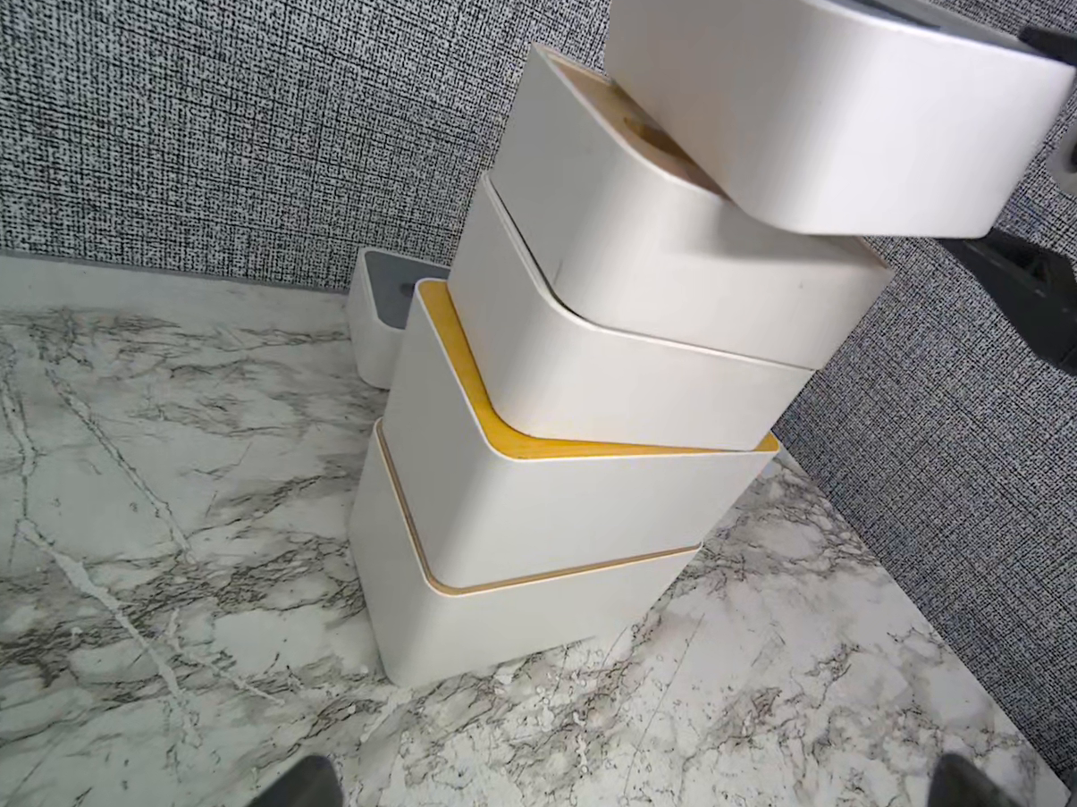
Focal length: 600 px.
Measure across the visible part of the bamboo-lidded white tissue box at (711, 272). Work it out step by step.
Physical size ≈ 18.9 cm
Endpoints: (502, 139), (833, 350)
Size in the image = √((833 - 502)² + (350 - 139)²) = 393 px
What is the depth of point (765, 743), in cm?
46.1
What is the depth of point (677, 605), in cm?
51.6
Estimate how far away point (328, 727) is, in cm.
32.3
